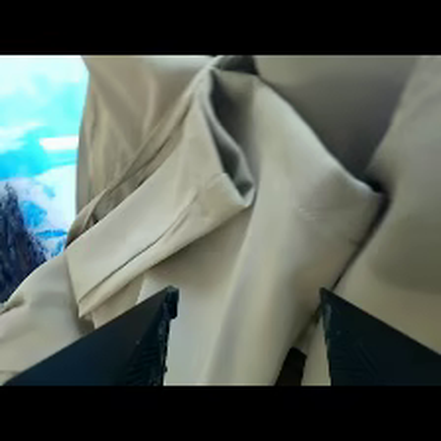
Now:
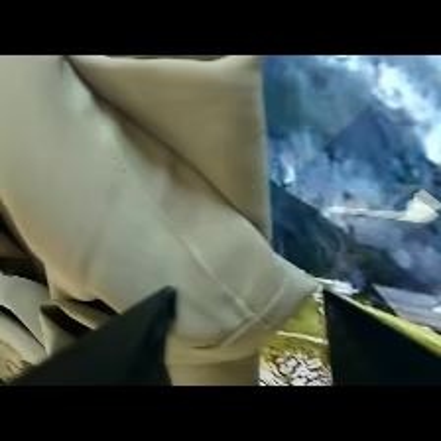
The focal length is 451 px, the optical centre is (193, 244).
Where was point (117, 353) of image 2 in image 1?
on the gripper
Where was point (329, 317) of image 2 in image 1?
on the gripper
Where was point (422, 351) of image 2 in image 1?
on the gripper
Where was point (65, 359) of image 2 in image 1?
on the gripper
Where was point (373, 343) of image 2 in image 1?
on the gripper
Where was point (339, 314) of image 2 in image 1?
on the gripper
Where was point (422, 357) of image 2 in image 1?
on the gripper
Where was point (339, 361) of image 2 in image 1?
on the gripper
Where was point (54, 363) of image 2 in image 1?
on the gripper
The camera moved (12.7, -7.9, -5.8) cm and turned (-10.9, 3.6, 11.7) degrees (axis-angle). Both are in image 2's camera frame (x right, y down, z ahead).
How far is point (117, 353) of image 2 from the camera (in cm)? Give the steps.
In image 1: it moves with the camera, so can't triangulate
Depth ~ 11.4 cm
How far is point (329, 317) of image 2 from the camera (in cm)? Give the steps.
In image 1: it moves with the camera, so can't triangulate
Depth ~ 14.9 cm
